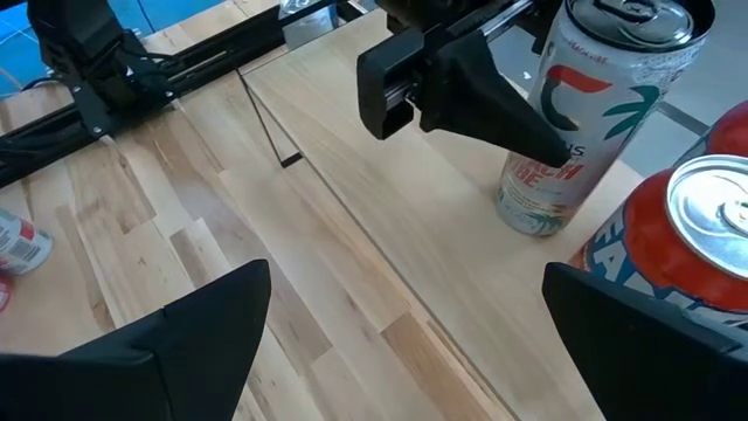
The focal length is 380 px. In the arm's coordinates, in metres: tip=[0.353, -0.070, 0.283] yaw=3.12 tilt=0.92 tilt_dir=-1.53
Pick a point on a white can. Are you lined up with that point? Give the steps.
White can: pixel (584, 105)
Spot straight below the gripper: (421, 394)
Error right in the image ≈ 0.077 m
Error up in the image ≈ 0.084 m
Image right, in the arm's axes = (cos(yaw), sin(yaw)) = (cos(3.12), sin(3.12)) = (-1.000, 0.022)
Image up, in the arm's axes = (-sin(yaw), cos(yaw)) = (-0.022, -1.000)
Move = error right × image right + error up × image up = 0.077 × (-1.000, 0.022) + 0.084 × (-0.022, -1.000) = (-0.079, -0.082) m
Goal = tip + move = (0.353, -0.070) + (-0.079, -0.082) = (0.274, -0.152) m
Distance to move = √((-0.079)² + (-0.082)²) = 0.114 m
Lined up (within 0.02 m)? 0.114 ≥ 0.02, so no
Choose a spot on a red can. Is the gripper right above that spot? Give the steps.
Red can: pixel (690, 234)
Spot straight below the gripper: (421, 394)
Error right in the image ≈ 0.100 m
Error up in the image ≈ 0.023 m
Image right, in the arm's axes = (cos(yaw), sin(yaw)) = (cos(3.12), sin(3.12)) = (-1.000, 0.022)
Image up, in the arm's axes = (-sin(yaw), cos(yaw)) = (-0.022, -1.000)
Move = error right × image right + error up × image up = 0.100 × (-1.000, 0.022) + 0.023 × (-0.022, -1.000) = (-0.101, -0.021) m
Goal = tip + move = (0.353, -0.070) + (-0.101, -0.021) = (0.252, -0.091) m
Distance to move = √((-0.101)² + (-0.021)²) = 0.103 m
Lined up (within 0.02 m)? 0.103 ≥ 0.02, so no
